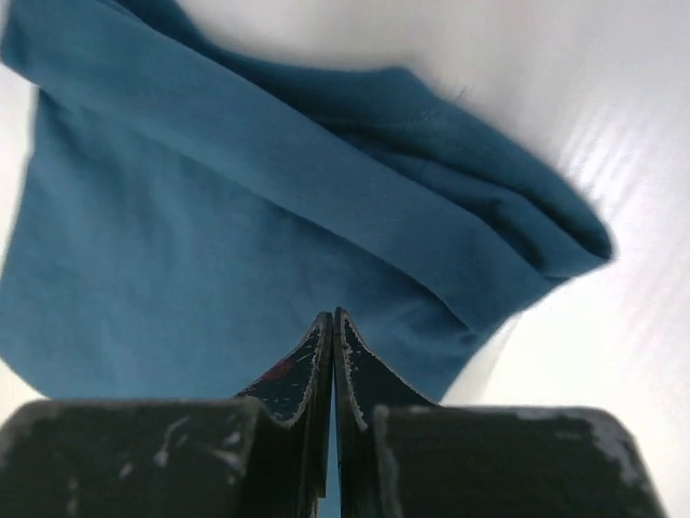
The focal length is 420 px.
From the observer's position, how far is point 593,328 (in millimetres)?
163

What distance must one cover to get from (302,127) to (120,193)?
9.1 cm

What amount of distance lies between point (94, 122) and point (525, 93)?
0.169m

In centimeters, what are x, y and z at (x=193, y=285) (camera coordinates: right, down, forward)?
(-6.6, 1.0, 18.5)

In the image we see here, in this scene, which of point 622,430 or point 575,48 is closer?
point 622,430

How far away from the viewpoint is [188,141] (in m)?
0.155

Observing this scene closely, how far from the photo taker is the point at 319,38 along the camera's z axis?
6.18 inches

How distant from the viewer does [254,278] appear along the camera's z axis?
17.5 cm

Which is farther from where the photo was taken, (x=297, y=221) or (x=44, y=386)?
(x=44, y=386)

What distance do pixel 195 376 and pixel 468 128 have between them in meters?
0.157

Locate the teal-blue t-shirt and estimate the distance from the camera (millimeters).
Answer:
[216, 237], 174 millimeters

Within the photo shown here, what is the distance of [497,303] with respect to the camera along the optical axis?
0.151m

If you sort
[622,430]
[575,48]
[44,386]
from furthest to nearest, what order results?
[44,386]
[575,48]
[622,430]

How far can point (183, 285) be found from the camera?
187 mm

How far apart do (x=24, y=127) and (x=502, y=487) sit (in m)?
0.282

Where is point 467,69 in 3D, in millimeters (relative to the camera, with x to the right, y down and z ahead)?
(42, -66, 145)

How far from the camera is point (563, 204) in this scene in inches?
5.63

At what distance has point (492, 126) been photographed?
0.146 meters
